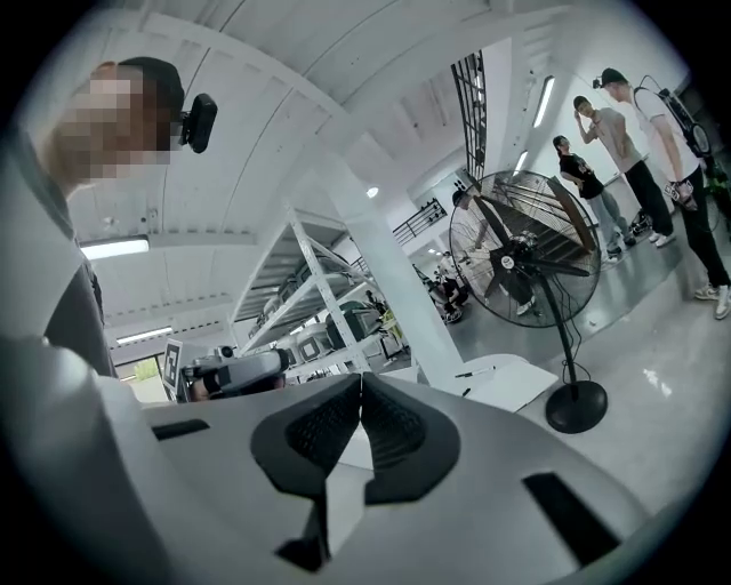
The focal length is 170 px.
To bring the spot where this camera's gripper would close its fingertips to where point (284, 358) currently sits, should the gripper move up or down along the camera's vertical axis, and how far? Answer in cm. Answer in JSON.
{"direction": "down", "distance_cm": 2.3}

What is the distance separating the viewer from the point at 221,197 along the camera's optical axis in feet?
4.550

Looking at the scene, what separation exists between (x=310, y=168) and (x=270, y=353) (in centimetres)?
185.4

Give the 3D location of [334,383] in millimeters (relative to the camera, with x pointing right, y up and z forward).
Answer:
(-18, -53, 88)

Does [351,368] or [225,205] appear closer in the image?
[225,205]

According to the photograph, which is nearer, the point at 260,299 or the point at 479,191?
the point at 479,191

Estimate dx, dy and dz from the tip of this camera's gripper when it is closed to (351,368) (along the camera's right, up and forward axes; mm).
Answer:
(-321, -1780, 3582)

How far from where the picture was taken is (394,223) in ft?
21.522

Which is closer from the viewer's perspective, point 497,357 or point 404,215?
point 497,357

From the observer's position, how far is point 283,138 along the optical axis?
4.046 feet

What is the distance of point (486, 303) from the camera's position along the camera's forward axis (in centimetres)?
94.4

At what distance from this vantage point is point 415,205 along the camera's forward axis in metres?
6.046

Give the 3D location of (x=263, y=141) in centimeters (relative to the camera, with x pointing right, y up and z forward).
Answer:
(-93.5, 134.3, 114.3)

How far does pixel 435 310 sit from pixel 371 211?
0.858 m

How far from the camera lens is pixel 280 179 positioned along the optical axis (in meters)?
1.644

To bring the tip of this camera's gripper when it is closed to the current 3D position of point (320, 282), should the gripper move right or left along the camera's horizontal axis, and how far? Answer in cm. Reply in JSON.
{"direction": "left", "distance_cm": 22.2}

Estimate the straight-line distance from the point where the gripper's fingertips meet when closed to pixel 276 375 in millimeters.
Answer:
112

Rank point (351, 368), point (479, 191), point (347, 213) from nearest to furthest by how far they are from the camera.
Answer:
1. point (479, 191)
2. point (347, 213)
3. point (351, 368)

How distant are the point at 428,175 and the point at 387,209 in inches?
78.56

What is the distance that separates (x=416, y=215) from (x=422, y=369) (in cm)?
618.4

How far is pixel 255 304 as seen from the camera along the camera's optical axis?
5.682ft

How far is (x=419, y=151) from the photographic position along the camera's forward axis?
469.8 cm

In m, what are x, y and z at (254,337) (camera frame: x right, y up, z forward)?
(-1.076, -0.480, 1.457)

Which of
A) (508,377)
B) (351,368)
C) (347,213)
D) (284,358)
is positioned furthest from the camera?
(351,368)

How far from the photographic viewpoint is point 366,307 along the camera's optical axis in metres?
1.097

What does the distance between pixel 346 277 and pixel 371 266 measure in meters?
0.247

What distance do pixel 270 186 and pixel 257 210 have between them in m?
0.379
